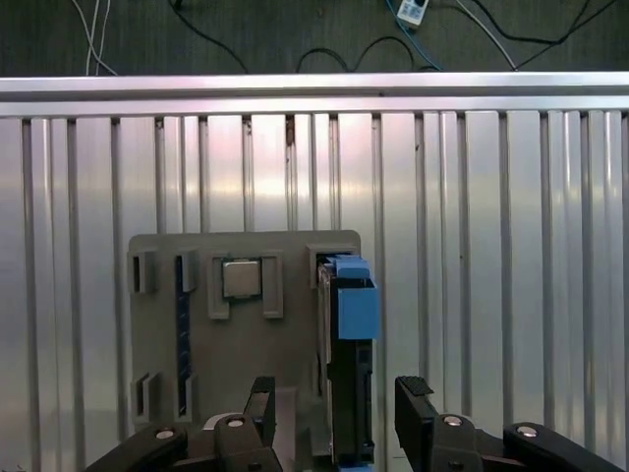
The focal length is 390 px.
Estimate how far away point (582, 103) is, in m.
0.366
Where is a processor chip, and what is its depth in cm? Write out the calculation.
Location: (241, 278)
Edge pixels: (241, 259), (242, 298)
Span in the image = sqrt((242 - 241)^2 + (298 - 259)^2) = 39 px
Real span: about 3.3 cm
Distance = focal length * real span / span in the image = 390 * 3.3 / 39 = 33.0 cm
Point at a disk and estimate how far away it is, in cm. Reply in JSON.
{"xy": [351, 384], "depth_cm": 20.4}
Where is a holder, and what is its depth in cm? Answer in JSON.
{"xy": [237, 365], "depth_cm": 35.0}
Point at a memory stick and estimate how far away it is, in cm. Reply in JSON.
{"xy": [179, 335], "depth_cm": 32.9}
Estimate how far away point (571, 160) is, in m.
0.367
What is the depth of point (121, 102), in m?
0.354
